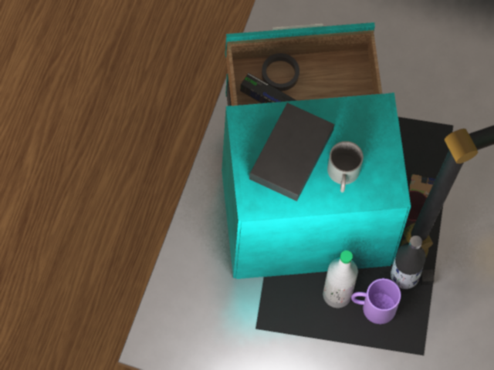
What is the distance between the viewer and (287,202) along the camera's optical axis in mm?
5216

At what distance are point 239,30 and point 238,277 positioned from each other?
1.325 meters

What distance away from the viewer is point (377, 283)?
550.5 cm

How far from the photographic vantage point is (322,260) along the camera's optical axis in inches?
217.64

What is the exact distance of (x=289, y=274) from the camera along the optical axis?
560.0 centimetres

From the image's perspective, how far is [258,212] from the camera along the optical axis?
5203 mm

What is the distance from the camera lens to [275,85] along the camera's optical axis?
17.893 ft

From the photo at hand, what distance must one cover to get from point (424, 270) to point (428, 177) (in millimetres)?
268

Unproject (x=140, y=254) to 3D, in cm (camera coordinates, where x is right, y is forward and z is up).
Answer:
(-32.4, 639.5, -21.1)

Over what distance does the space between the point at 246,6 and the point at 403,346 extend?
159.0 centimetres

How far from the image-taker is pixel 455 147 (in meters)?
4.973

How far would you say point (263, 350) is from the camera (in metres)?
5.526

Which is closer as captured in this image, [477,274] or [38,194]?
[477,274]

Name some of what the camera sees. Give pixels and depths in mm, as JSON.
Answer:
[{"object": "box", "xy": [292, 152], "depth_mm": 5219}]

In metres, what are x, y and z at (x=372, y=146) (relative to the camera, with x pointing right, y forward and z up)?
(0.313, 5.279, 0.095)

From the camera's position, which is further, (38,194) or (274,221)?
(38,194)

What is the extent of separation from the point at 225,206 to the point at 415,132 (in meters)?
0.566

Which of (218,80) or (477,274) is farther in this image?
(218,80)
